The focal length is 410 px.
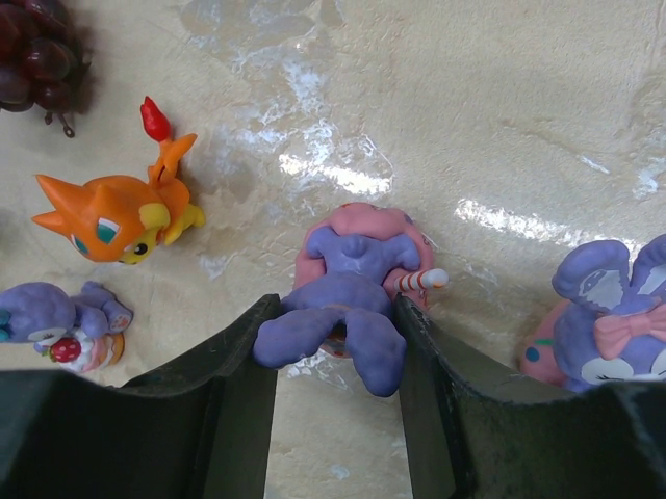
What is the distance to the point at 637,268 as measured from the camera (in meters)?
0.099

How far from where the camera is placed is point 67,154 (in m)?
0.250

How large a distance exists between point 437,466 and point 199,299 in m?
0.161

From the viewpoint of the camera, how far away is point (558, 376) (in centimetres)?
13.5

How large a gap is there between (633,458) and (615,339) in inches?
3.33

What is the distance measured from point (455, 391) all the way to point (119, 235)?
14.9 centimetres

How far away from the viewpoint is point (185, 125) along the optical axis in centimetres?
22.0

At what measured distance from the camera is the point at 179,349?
21.4 cm

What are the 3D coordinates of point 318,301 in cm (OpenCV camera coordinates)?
(-0.7, 1.4, 12.9)

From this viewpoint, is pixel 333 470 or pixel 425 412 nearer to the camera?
pixel 425 412

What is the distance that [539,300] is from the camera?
0.159 metres

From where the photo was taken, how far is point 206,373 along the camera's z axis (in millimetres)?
79

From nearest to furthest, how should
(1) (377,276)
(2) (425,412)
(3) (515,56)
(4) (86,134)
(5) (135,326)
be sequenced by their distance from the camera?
(2) (425,412)
(1) (377,276)
(3) (515,56)
(5) (135,326)
(4) (86,134)

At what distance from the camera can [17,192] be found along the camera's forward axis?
263 mm

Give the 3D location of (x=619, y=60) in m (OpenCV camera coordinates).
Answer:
(0.106, -0.075, 0.154)

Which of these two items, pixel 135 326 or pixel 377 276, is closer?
pixel 377 276

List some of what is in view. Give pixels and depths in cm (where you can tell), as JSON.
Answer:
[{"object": "pink bow", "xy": [616, 335], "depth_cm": 10.3}, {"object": "pink ring", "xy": [358, 220]}, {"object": "smaller purple bunny", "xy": [62, 322], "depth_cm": 19.2}]

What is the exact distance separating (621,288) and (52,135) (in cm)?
30.7
